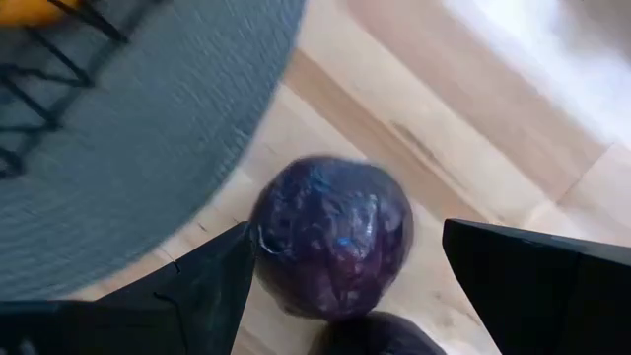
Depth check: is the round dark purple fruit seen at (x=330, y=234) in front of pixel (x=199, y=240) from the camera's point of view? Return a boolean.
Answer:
True
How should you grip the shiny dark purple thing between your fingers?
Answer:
Gently, without squeezing hard
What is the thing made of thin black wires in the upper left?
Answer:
It looks like part of a black wire basket.
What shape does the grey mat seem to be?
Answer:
Round, with a curved edge
